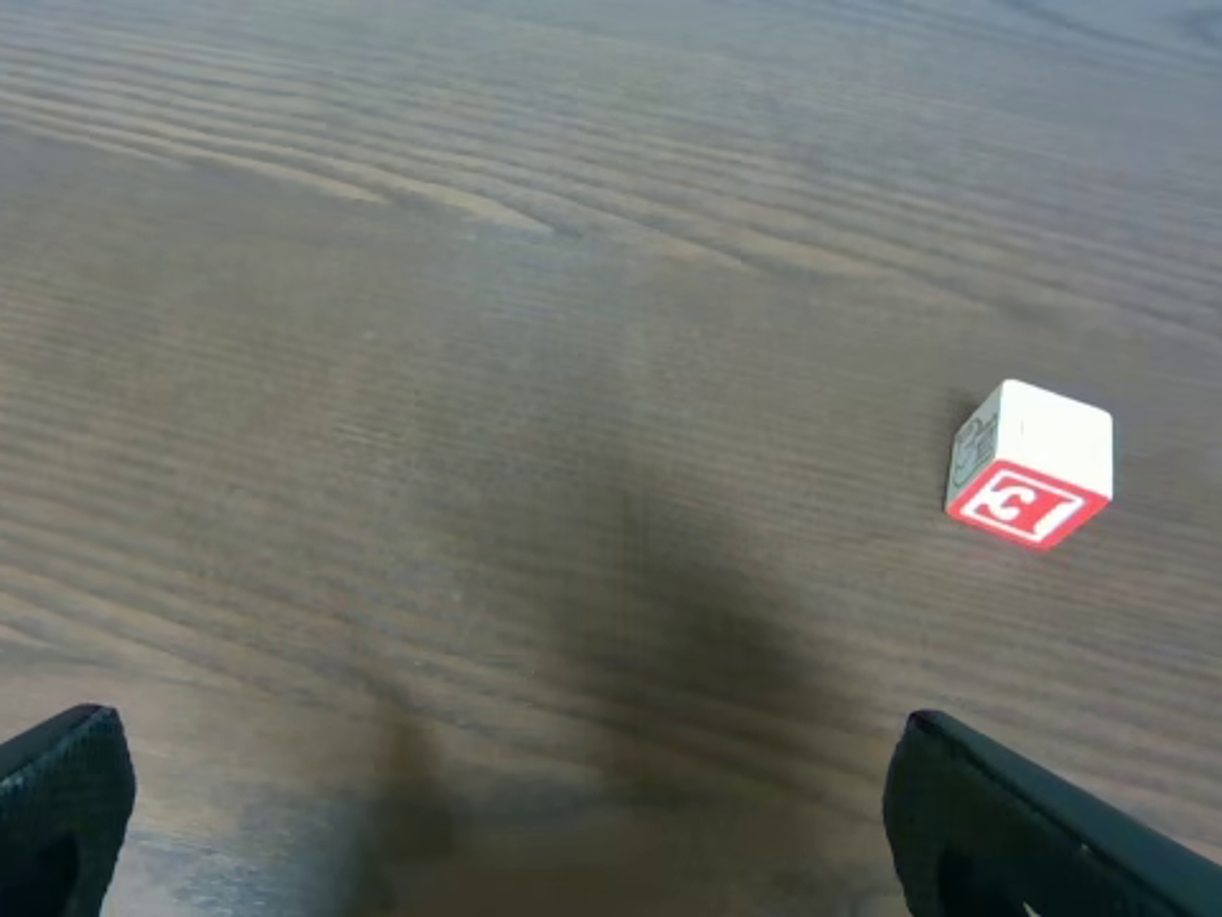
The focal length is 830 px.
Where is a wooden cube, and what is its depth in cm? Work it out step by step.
Position in the image: (1032, 462)
Edge pixels: (1010, 537), (1057, 395)
Size in pixels = √((1057 − 1010)² + (537 − 395)²) = 150 px
Actual size ≈ 4.1 cm
Depth = focal length × actual size / size in pixels = 830 × 4.1 / 150 = 22.7 cm
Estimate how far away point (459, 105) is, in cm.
33.8
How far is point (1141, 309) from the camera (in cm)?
29.5
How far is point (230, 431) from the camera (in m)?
0.24
